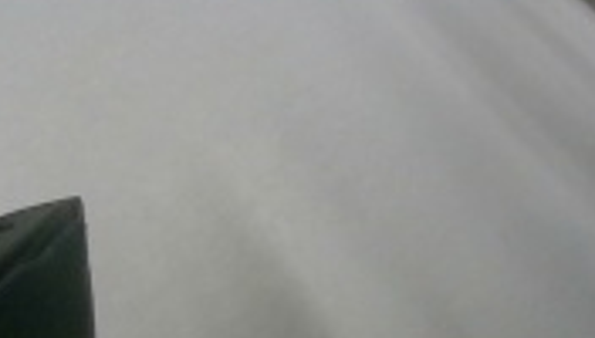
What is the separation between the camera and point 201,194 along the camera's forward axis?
0.563ft

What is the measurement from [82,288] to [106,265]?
0.260 feet

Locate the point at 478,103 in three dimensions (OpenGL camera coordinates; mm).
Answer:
(43, 16, -174)

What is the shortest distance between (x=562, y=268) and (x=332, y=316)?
4.9cm

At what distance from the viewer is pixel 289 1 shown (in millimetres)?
198

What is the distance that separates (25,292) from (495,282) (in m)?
0.102

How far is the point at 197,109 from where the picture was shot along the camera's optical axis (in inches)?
7.23

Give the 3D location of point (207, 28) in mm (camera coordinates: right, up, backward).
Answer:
(-23, 37, -197)

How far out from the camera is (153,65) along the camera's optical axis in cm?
19.3

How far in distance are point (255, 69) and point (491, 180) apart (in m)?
0.066

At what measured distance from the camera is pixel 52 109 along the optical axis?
0.622 feet

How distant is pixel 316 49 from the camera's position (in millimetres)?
189

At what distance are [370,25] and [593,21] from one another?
56mm

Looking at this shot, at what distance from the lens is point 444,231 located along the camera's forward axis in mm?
158

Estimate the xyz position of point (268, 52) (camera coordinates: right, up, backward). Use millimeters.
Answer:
(-7, 30, -190)

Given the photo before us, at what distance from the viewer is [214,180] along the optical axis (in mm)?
173

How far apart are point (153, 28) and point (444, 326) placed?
110 millimetres

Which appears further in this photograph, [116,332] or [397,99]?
[397,99]

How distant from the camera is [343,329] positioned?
151mm
